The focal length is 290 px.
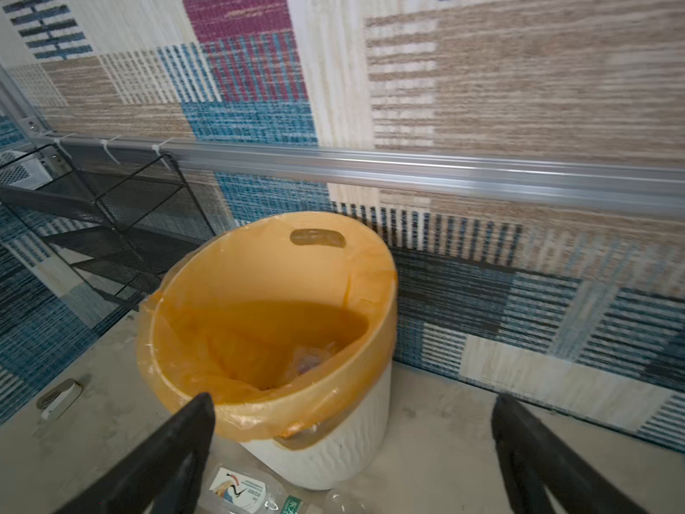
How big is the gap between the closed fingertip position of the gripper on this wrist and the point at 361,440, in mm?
306

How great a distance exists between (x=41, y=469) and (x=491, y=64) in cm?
84.8

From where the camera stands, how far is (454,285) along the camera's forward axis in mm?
412

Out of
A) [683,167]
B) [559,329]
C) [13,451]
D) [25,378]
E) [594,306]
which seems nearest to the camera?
[683,167]

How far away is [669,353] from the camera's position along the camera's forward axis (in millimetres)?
329

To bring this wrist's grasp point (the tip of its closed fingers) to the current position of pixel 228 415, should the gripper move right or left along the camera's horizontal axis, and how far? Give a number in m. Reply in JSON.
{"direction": "left", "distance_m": 0.088}

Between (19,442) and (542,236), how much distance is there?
914mm

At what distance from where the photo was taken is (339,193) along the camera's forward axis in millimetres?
399

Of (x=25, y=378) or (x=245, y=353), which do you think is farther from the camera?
(x=25, y=378)

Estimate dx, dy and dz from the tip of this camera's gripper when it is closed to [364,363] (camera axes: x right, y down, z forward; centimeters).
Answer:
(1.6, 3.5, 15.2)

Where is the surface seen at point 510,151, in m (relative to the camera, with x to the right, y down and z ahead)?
(0.163, -0.096, 0.274)

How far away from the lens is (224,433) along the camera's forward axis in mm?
229

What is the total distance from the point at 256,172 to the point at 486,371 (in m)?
0.467

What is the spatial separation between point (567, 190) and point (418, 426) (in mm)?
389

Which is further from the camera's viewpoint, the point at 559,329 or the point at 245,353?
the point at 245,353

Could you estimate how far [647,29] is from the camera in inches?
7.39

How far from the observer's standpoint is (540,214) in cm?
30.0

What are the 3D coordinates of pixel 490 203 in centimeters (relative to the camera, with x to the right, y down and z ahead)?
(16.7, -5.6, 31.8)

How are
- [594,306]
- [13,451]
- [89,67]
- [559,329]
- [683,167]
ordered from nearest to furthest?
[683,167] → [594,306] → [559,329] → [89,67] → [13,451]

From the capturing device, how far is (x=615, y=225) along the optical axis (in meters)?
0.275

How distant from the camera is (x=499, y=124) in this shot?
26.3 centimetres

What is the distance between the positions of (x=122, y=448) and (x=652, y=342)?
800 millimetres

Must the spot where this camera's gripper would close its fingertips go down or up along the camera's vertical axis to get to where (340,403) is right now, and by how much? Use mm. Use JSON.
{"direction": "down", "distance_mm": 65}

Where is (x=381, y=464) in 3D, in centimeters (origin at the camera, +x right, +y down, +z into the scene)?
(5.9, 29.3, 44.0)

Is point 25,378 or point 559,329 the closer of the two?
point 559,329

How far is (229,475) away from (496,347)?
0.423 metres

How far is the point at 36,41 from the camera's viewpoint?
1.495ft
